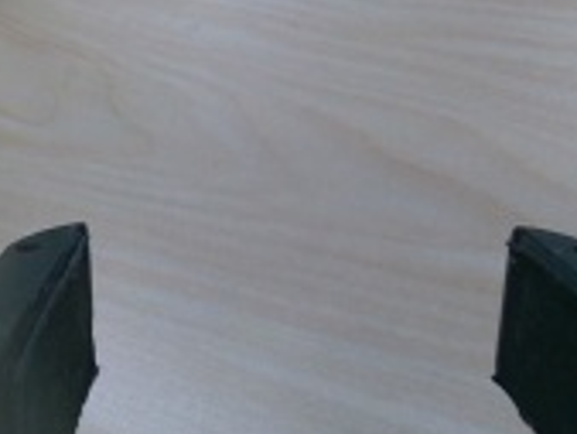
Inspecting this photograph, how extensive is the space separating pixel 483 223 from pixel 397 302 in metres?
0.03

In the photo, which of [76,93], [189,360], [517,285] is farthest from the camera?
[76,93]

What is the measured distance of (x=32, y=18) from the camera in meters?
0.22

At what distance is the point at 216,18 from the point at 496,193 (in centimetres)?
9.5

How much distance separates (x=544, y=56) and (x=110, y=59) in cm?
11.6

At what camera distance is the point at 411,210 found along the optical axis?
0.17 metres

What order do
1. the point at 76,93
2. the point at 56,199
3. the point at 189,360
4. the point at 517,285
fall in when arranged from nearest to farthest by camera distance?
the point at 517,285 < the point at 189,360 < the point at 56,199 < the point at 76,93

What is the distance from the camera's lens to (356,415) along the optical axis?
14.2 cm

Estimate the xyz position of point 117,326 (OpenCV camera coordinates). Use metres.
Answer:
(-0.036, 0.023, 0.155)

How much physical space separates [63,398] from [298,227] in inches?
3.55

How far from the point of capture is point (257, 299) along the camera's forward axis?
6.21 inches

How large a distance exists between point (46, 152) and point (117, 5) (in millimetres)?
60

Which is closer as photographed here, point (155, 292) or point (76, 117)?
point (155, 292)

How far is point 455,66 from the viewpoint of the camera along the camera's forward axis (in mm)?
197

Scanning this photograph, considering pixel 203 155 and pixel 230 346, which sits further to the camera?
pixel 203 155

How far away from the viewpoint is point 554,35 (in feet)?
0.66

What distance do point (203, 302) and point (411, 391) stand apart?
4.6cm

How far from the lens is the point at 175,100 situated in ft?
0.64

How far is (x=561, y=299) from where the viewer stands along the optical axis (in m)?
0.09

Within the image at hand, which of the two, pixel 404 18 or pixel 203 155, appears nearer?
pixel 203 155

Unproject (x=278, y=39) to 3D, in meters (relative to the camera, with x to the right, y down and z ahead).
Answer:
(-0.003, -0.049, 0.207)

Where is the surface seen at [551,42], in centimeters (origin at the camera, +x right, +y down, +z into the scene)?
(6.8, -4.5, 20.0)

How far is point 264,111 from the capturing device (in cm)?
19.1
